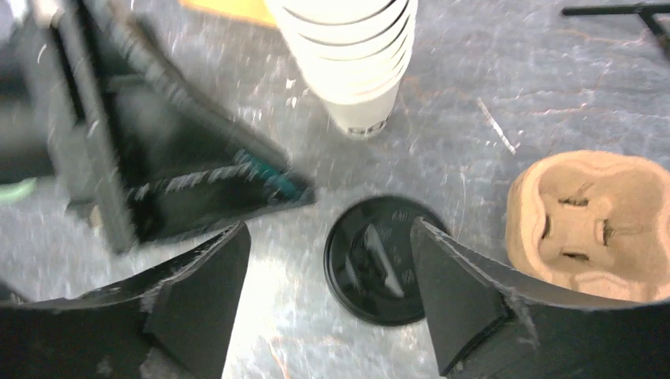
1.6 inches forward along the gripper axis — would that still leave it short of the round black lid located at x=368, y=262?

No

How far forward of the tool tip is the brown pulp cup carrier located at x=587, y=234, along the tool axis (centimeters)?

7 centimeters

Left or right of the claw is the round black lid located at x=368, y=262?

Right

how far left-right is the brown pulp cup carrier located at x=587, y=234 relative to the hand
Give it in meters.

Right: 0.21 meters

